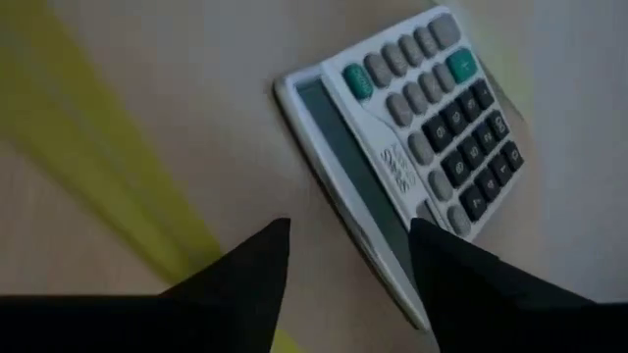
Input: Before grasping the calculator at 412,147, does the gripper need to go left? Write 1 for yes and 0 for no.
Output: 0
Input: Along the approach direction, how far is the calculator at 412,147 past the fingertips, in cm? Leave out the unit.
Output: 9.2
